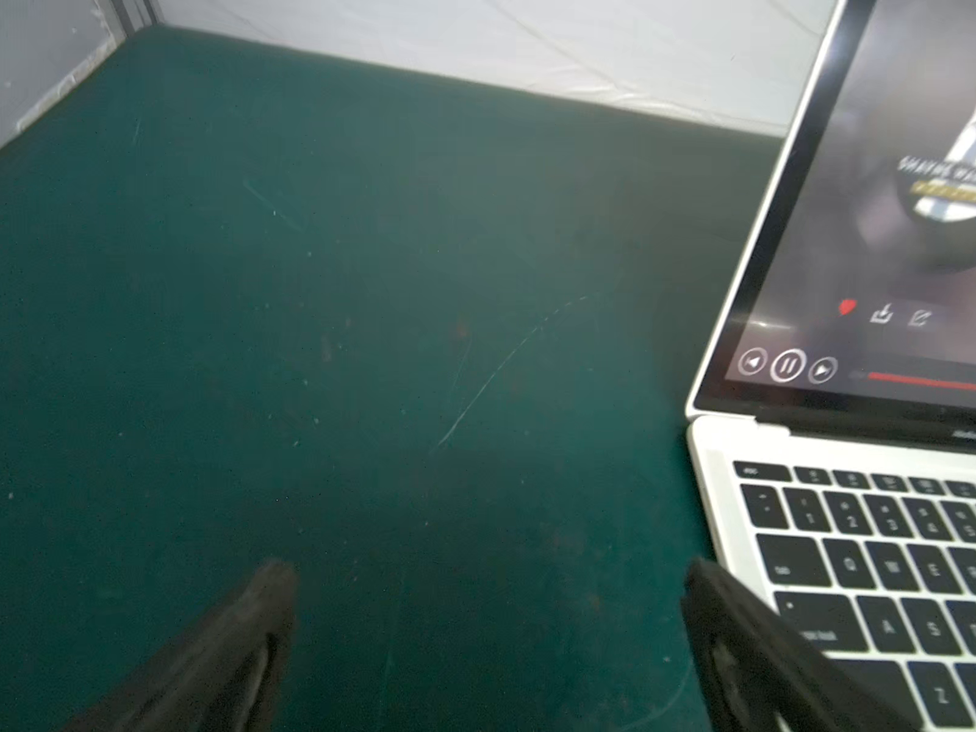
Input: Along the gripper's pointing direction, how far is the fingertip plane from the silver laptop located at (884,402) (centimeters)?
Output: Around 8.7 cm forward.
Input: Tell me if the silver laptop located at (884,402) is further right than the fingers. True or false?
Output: True
